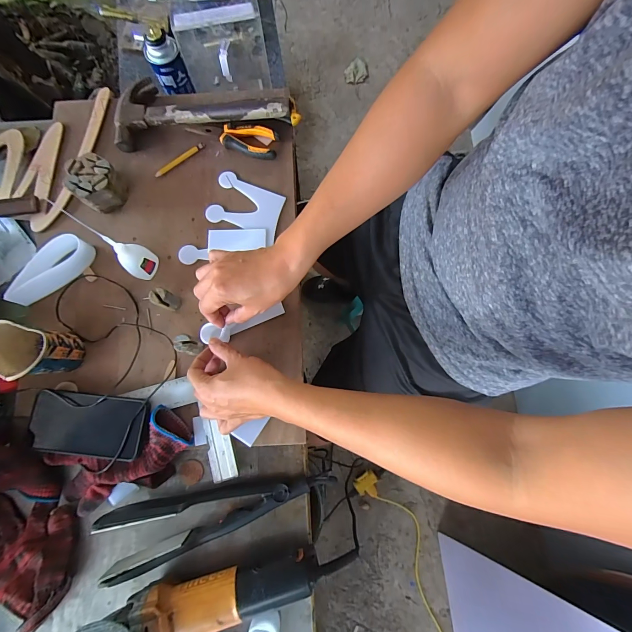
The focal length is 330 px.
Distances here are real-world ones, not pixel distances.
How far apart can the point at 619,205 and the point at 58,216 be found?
0.701 metres

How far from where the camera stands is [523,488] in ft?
0.789

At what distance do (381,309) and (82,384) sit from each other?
45.2cm

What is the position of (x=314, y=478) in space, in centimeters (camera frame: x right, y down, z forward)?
(-0.2, 22.7, 45.5)

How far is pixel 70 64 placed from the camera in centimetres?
134.0

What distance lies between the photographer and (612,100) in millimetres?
194

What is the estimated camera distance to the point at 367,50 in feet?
4.938

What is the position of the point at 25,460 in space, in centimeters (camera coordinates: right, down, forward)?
(-39.3, 19.5, 44.2)

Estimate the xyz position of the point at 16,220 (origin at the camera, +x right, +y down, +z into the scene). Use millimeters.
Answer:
(-501, -160, 546)

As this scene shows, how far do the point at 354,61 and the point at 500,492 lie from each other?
5.913ft

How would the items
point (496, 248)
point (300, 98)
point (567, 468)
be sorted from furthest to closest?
1. point (300, 98)
2. point (496, 248)
3. point (567, 468)

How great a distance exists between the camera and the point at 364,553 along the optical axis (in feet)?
3.574

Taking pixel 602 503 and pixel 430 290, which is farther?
pixel 430 290

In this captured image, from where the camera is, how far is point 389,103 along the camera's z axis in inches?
12.45

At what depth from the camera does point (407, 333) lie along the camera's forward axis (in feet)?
1.515

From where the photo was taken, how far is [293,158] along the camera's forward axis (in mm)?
564

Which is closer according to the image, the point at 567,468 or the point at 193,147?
the point at 567,468

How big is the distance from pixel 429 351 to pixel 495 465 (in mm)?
202

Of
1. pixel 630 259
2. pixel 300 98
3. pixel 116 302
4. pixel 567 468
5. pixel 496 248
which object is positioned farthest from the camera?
pixel 300 98

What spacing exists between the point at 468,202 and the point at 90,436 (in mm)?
549

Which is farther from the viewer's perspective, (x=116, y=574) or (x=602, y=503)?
(x=116, y=574)

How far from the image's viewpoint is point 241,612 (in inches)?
15.29

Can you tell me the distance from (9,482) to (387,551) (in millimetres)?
1088
